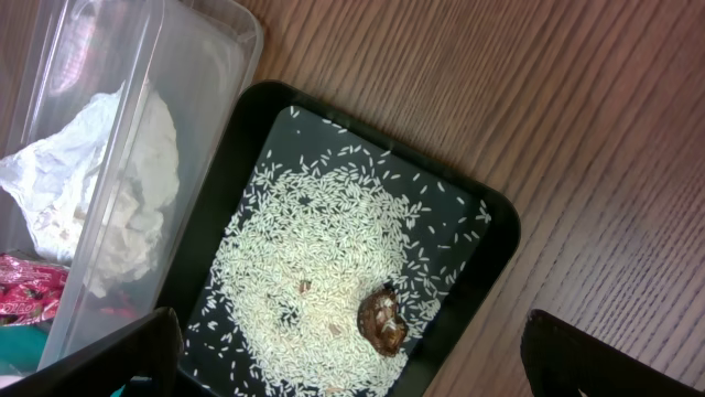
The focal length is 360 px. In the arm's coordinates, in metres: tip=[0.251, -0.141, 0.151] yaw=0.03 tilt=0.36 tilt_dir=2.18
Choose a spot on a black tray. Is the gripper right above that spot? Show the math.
Black tray: at (266, 100)
Spot straight below the gripper: (396, 219)
Error right in the picture ≈ -0.087 m
Error up in the picture ≈ 0.080 m
Picture right, in the arm's axes = (cos(yaw), sin(yaw)) = (cos(0.03), sin(0.03)) = (1.000, 0.030)
Picture up, in the arm's axes = (-sin(yaw), cos(yaw)) = (-0.030, 1.000)
Move = error right × picture right + error up × picture up = -0.087 × (1.000, 0.030) + 0.080 × (-0.030, 1.000) = (-0.089, 0.077) m
New position = tip + move = (0.251, -0.141) + (-0.089, 0.077) = (0.162, -0.064) m
Length of the move = √((-0.089)² + 0.077²) = 0.118 m
Lined up (within 0.02 m)? 0.118 ≥ 0.02, so no
